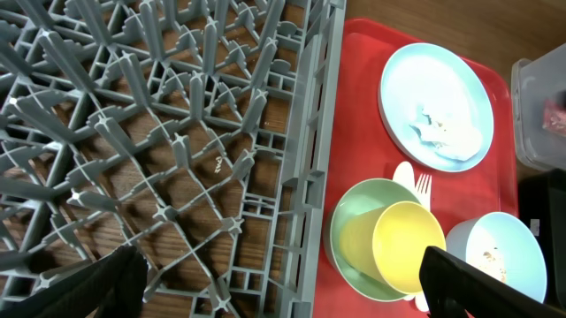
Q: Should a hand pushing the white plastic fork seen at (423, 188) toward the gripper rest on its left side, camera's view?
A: no
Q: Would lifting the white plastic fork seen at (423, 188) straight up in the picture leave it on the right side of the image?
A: yes
